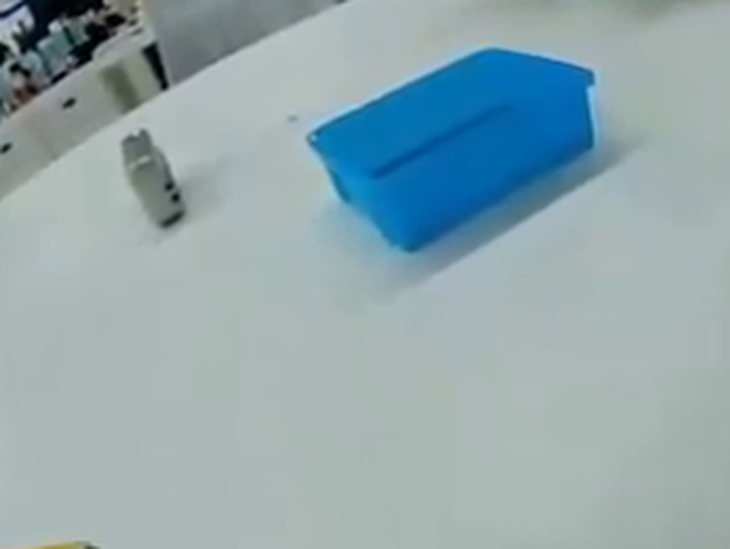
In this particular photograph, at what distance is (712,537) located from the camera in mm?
151

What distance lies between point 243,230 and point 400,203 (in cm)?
17.0

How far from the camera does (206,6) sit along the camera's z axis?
151.9 cm

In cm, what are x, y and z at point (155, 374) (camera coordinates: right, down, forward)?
(-13.2, 6.3, 33.5)

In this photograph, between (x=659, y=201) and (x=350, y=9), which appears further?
(x=350, y=9)

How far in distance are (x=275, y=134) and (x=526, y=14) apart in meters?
0.34

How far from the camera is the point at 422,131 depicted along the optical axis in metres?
0.42

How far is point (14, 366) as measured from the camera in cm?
41.9

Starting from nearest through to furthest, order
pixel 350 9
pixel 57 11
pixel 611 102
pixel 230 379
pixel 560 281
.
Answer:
1. pixel 560 281
2. pixel 230 379
3. pixel 611 102
4. pixel 350 9
5. pixel 57 11

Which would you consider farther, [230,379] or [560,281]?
[230,379]

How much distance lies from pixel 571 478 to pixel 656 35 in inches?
18.34

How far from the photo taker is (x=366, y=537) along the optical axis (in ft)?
0.67

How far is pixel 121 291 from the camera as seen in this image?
437mm

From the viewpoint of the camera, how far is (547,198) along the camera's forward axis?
1.077 feet

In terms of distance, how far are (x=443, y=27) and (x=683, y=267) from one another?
54.1 cm

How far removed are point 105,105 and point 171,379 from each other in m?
2.50

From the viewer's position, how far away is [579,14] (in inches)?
22.54

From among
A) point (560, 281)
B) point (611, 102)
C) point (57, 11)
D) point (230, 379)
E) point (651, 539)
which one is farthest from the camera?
point (57, 11)

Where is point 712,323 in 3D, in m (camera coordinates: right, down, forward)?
(0.154, 0.022, 0.216)

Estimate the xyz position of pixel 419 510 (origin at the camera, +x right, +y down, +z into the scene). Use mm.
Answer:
(21, 93, 207)

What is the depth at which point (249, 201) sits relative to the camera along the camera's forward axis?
0.47 metres

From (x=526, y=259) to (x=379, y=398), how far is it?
0.358 ft

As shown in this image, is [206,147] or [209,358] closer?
[209,358]
